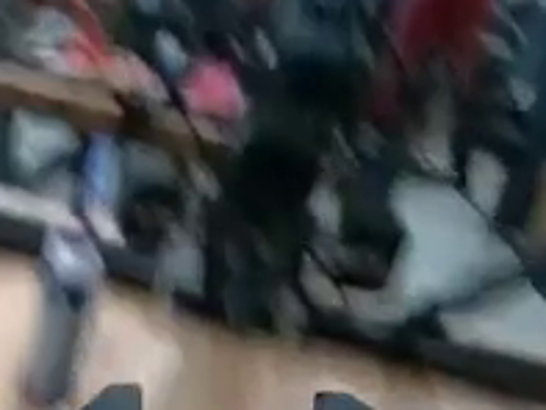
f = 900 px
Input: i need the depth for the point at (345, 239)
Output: Somewhere near 24.3 inches.
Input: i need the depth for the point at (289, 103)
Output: Somewhere near 23.5 inches.
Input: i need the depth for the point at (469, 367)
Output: Somewhere near 30.2 inches.
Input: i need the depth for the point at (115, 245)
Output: Somewhere near 30.2 inches.
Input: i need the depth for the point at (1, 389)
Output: Somewhere near 20.1 inches.
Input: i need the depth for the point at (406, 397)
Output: Somewhere near 26.8 inches.
